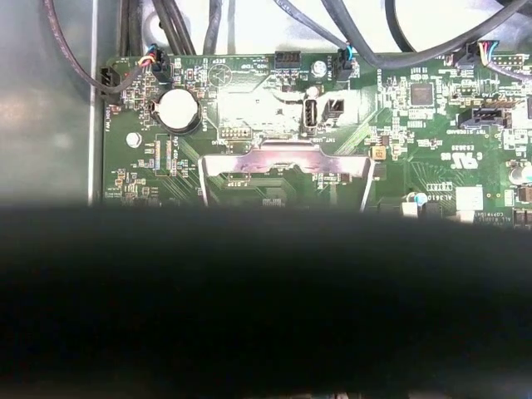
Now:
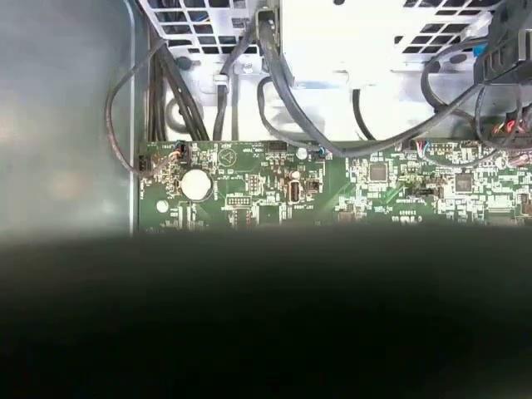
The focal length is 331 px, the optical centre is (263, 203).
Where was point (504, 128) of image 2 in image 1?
out of view
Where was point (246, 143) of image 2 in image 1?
[245, 58]
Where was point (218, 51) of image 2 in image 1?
out of view
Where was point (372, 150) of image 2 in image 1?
[418, 59]
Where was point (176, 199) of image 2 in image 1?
[153, 130]
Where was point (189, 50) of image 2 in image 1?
out of view
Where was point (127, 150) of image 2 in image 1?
[86, 61]
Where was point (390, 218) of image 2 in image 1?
[438, 155]
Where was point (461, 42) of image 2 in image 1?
out of view
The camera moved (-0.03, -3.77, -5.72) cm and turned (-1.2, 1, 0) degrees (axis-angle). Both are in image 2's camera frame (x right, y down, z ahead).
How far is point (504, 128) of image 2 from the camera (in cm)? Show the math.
In image 1: out of view, so can't triangulate
Depth ≈ 21.8 cm
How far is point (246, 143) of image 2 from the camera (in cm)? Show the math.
In image 1: (245, 58)
Lens distortion: small
Without the rotation = (245, 58) rotated by (1.2, -1, 0) degrees = (239, 49)
Shift in y = 49 - 143 = -94 px
Pixels from centre = 49 - 203 = -154 px
Depth = (focal length × move down - pixels from centre × move ahead) / shift = (331 × (-3.77) - (-154) × (-5.72)) / (-94) = (-1247.87 - 880.88) / (-94) = -2128.75 / (-94) = 22.6 cm
